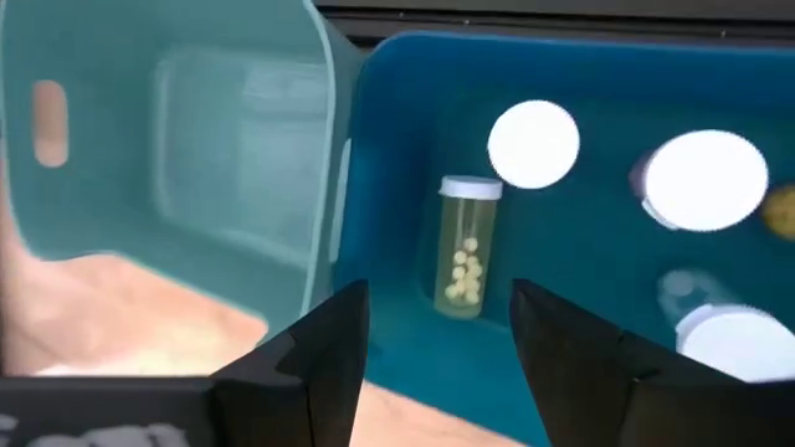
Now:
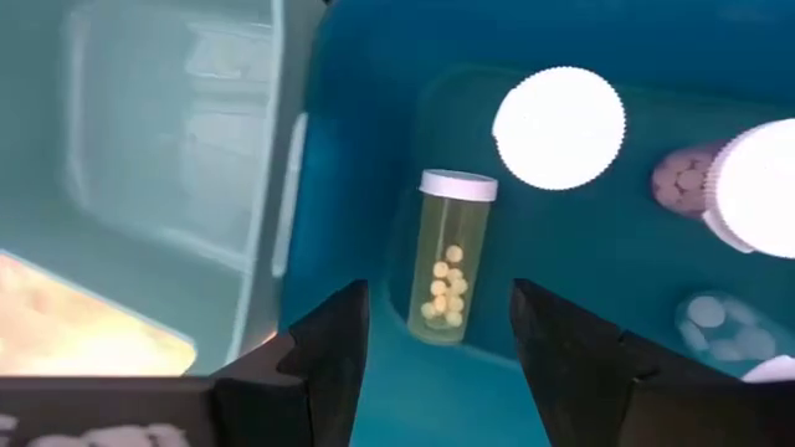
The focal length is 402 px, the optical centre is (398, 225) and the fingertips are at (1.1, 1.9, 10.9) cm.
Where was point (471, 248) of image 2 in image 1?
[484, 238]
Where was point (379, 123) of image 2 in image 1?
[406, 140]
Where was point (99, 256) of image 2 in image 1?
[184, 253]
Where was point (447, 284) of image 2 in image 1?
[466, 269]
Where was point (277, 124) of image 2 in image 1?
[331, 148]
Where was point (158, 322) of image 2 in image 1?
[237, 303]
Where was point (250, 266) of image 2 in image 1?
[313, 254]
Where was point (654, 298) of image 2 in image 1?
[637, 275]
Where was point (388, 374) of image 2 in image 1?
[417, 344]
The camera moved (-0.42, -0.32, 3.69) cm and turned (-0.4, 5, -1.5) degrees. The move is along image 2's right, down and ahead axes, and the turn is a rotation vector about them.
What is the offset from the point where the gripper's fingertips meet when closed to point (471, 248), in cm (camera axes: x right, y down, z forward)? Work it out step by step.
Same point in image 1: (484, 238)
Lens distortion: small
With the camera's turn undone = (484, 238) rotated by (0.4, -5, 1.5) degrees = (448, 237)
Shift in x = 448 - 471 = -23 px
Pixels from centre = 448 - 398 = 50 px
Depth = (focal length * move right - pixels from centre * move ahead) / shift = (402 * (-0.42) - 50 * 3.69) / (-23) = (-168.84 - 184.5) / (-23) = -353.34 / (-23) = 15.4 cm
Right of the camera = (x - centre x) * depth / focal length = (471 - 398) * 15.4 / 402 = 2.8 cm
Down from the camera = (y - centre y) * depth / focal length = (248 - 225) * 15.4 / 402 = 0.9 cm
From the fingertips = (right, down, depth) - fingertips = (2.8, 0.9, 15.4) - (1.1, 1.9, 10.9) = (1.7, -1.0, 4.5) cm
Would closing now pinch that exact spot? no
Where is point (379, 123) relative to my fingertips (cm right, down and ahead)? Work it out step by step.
Same point in image 1: (406, 140)
Lens distortion: small
With the camera's turn undone = (406, 140) rotated by (0.4, -5, 1.5) degrees = (373, 137)
Shift in y = 137 - 123 = 14 px
Pixels from centre = 137 - 225 = -88 px
Depth = (focal length * move down - pixels from centre * move ahead) / shift = (402 * (-0.32) - (-88) * 3.69) / 14 = (-128.64 - (-324.72)) / 14 = 196.08 / 14 = 14.0 cm
Right of the camera = (x - centre x) * depth / focal length = (379 - 398) * 14.0 / 402 = -0.7 cm
Down from the camera = (y - centre y) * depth / focal length = (123 - 225) * 14.0 / 402 = -3.6 cm
From the fingertips = (right, down, depth) - fingertips = (-0.7, -3.6, 14.0) - (1.1, 1.9, 10.9) = (-1.8, -5.5, 3.1) cm
Would closing now pinch that exact spot? no
